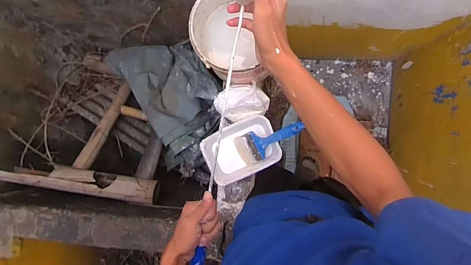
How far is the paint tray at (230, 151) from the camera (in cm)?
70.0
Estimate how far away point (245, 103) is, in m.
0.660
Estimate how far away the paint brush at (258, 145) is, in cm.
67.5
